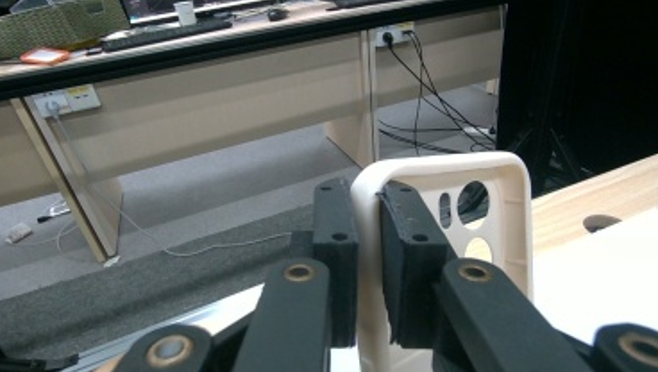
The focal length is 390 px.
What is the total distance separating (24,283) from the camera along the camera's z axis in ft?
4.68

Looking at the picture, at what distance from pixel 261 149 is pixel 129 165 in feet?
2.84

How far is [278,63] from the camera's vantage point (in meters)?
1.38

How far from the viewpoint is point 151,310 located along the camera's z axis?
4.115 ft

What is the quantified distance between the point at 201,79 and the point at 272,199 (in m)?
0.61

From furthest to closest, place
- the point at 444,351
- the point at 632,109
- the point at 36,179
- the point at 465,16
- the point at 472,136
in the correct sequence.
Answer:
the point at 472,136 > the point at 465,16 > the point at 36,179 > the point at 632,109 > the point at 444,351

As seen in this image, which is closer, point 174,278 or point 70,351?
point 70,351

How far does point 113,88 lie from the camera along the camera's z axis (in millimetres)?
1231

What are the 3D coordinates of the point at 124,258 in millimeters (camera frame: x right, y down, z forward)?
(-788, 279, 1484)

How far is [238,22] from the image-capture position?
135.9cm

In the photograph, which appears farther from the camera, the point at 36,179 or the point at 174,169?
the point at 174,169

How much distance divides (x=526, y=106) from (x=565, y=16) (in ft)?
1.00

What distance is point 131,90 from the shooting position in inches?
49.26

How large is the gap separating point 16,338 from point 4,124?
2.199ft

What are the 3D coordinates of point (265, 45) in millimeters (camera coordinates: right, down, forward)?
(-144, -319, 877)

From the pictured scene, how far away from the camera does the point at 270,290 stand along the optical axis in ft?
0.22

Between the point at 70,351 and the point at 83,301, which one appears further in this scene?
the point at 83,301

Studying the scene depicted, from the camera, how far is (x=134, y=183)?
6.534 ft

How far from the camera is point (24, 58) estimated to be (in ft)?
3.79

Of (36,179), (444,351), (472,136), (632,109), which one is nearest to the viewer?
(444,351)

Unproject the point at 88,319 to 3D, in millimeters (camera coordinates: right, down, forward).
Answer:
(-781, 433, 1251)

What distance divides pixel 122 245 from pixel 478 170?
1691 mm

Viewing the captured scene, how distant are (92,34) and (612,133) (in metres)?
1.70
